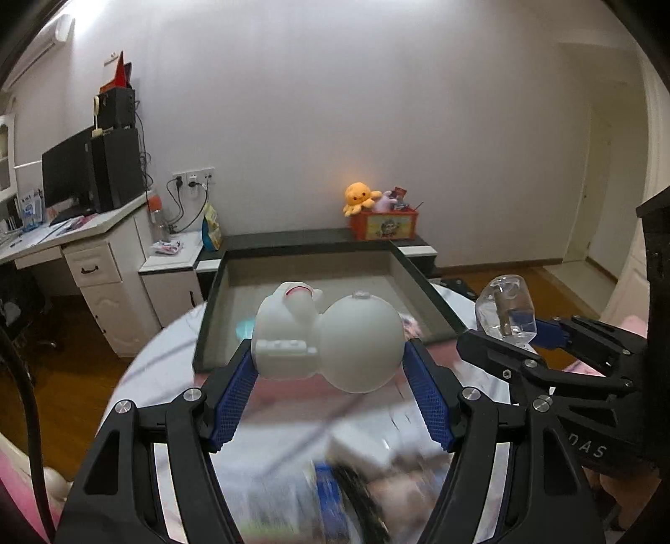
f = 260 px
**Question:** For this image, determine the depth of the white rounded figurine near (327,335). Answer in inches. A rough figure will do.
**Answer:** ~4 in

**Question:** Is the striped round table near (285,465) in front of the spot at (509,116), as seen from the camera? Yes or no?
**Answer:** Yes

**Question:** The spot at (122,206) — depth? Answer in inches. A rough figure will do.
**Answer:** ~33 in

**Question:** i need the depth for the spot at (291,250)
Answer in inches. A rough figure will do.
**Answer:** ~16 in

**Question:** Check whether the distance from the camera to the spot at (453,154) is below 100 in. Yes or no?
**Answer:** Yes

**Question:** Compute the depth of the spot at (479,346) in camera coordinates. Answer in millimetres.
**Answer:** ~115 mm

